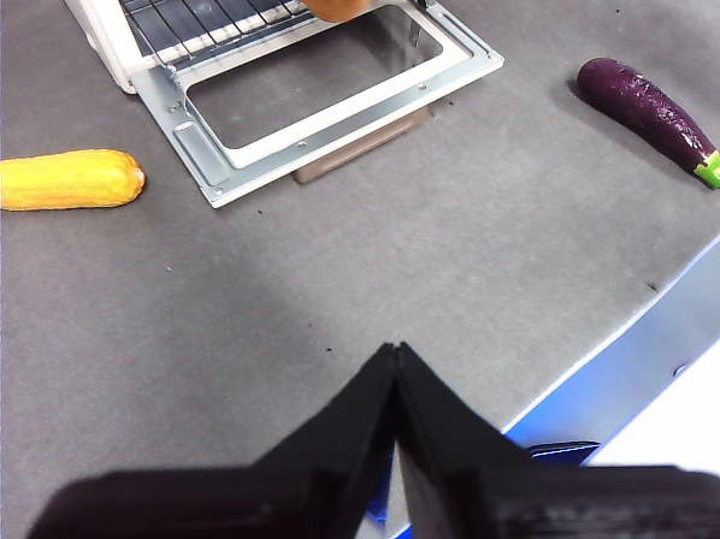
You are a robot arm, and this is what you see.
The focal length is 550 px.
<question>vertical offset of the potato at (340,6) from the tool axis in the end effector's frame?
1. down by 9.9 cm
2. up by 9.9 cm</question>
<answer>2</answer>
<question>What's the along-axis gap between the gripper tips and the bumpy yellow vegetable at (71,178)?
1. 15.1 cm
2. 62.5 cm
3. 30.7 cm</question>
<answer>3</answer>
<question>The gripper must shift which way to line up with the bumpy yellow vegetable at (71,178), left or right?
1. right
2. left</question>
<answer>2</answer>
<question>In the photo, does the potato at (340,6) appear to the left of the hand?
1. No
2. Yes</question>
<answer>2</answer>
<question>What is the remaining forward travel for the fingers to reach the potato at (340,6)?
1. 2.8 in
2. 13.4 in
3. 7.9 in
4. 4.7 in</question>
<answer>2</answer>
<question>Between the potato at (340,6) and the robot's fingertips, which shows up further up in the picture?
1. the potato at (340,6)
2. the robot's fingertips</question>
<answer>1</answer>
